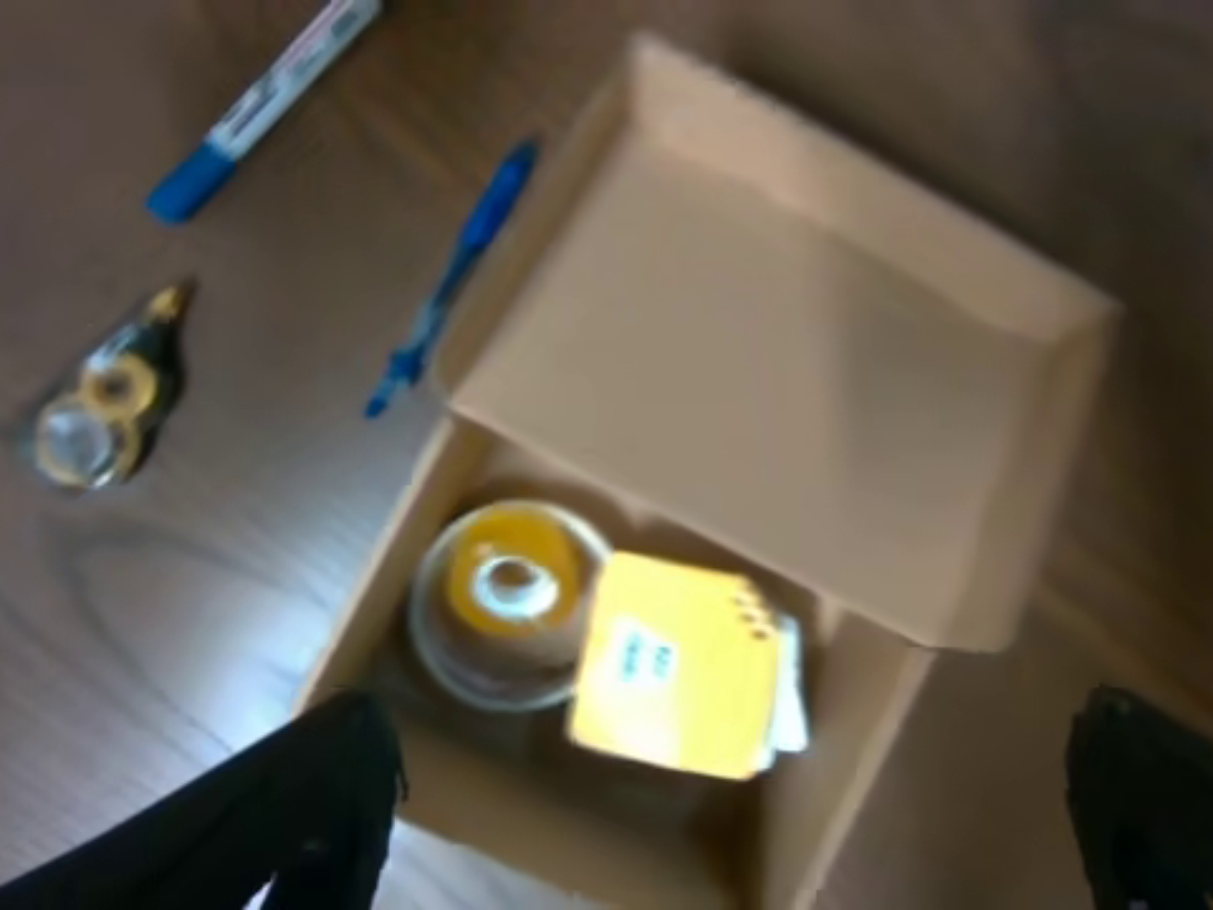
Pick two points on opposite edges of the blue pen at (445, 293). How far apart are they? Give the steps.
Real size ≈ 14.3 cm
Opposite edges: (378, 415), (530, 139)
Apparent size = sqrt((530 - 378)^2 + (415 - 139)^2) = 315 px
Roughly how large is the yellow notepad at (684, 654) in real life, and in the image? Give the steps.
Real size ≈ 7.9 cm
Opposite edges: (662, 763), (701, 570)
Apparent size = sqrt((701 - 662)^2 + (763 - 570)^2) = 197 px
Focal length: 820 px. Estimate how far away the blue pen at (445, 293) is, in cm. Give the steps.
Depth = focal length * real size / apparent size = 820 * 14.3 / 315 = 37.2 cm
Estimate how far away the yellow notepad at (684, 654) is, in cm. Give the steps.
Depth = focal length * real size / apparent size = 820 * 7.9 / 197 = 32.9 cm
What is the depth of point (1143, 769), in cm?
7.8
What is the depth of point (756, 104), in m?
0.27
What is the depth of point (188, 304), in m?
0.36
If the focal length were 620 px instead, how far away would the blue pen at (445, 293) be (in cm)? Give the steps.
Depth = focal length * real size / apparent size = 620 * 14.3 / 315 = 28.1 cm
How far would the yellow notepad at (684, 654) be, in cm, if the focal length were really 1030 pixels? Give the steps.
Depth = focal length * real size / apparent size = 1030 * 7.9 / 197 = 41.3 cm
